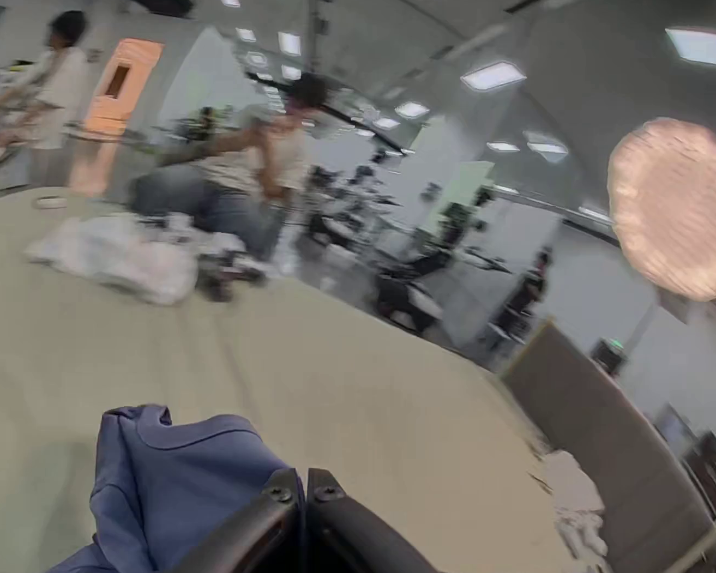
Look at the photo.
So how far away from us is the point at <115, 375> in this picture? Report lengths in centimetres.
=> 29.3 cm
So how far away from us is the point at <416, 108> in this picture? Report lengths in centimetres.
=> 665.2 cm
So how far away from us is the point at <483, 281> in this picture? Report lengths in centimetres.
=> 326.2 cm
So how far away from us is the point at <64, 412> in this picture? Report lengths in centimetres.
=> 20.4 cm
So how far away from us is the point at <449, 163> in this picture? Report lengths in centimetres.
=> 583.3 cm
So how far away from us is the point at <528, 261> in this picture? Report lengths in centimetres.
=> 272.5 cm
